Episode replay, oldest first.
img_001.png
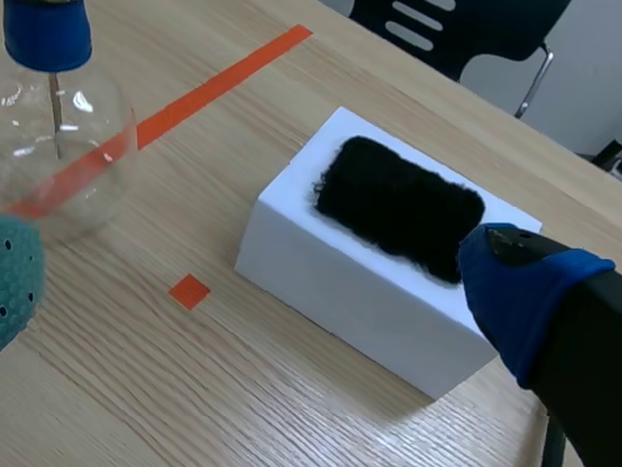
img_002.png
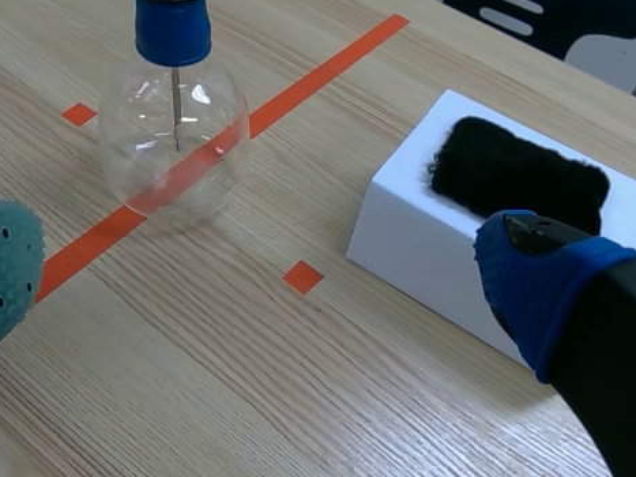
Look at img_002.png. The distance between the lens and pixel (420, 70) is 49.7 cm.
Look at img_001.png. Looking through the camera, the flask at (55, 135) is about 26.0 cm away.
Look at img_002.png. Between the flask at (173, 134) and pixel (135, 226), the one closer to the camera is the flask at (173, 134).
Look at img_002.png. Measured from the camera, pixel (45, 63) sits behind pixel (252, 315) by 10.3 cm.
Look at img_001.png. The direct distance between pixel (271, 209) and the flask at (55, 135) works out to 11.9 cm.
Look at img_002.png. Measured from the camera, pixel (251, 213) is 36.7 cm away.
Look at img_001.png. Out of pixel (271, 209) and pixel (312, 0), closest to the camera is pixel (271, 209).
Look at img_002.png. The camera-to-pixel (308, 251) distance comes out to 35.5 cm.
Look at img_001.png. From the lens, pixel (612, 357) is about 7.5 cm away.
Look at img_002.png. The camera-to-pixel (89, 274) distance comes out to 32.1 cm.
